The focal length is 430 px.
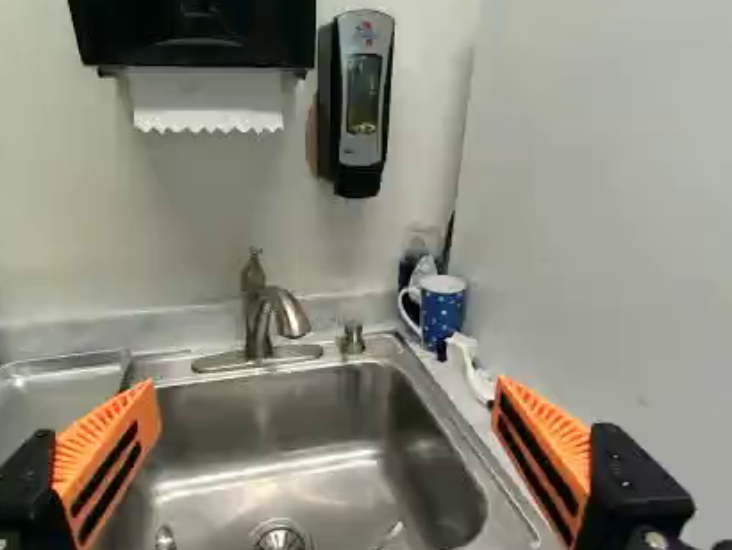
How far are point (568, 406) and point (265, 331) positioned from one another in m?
0.487

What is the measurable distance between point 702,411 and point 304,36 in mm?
591

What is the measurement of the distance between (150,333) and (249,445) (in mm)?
291

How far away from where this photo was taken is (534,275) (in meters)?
0.649

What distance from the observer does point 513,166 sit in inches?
26.84

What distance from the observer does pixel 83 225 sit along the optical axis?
2.309ft

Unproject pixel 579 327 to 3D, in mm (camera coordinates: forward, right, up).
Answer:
(574, 271, -70)

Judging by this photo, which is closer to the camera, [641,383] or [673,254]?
[673,254]

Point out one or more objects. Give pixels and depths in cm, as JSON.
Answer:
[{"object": "steel sink", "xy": [286, 434], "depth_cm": 78.6}]

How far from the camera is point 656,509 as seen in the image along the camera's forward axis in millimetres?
112

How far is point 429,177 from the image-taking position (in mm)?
862

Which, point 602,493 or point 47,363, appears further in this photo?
point 47,363

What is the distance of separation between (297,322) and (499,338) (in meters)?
0.361

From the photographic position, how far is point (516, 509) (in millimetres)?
529

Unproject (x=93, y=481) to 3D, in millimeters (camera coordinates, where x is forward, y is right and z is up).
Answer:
(120, -85, -65)

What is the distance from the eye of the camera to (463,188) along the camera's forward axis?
2.701 feet

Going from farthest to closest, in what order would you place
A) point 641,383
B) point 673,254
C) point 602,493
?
point 641,383 > point 673,254 > point 602,493

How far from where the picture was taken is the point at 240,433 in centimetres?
75.9
